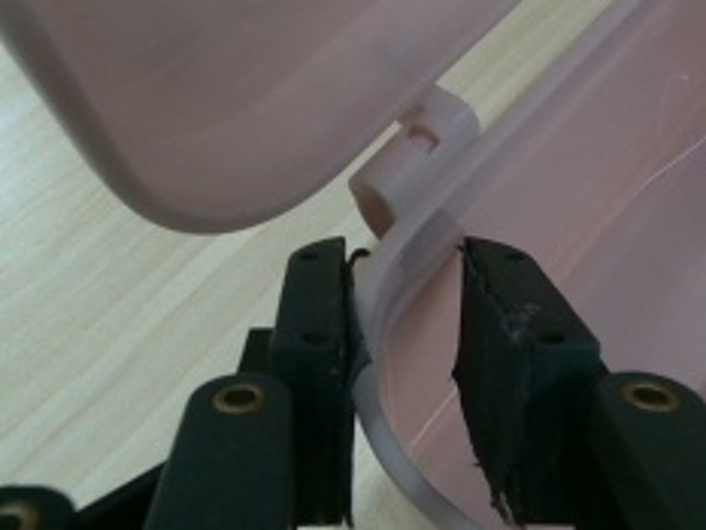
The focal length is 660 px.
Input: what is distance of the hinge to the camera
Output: 7.6 cm
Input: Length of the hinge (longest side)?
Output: 1.8 cm
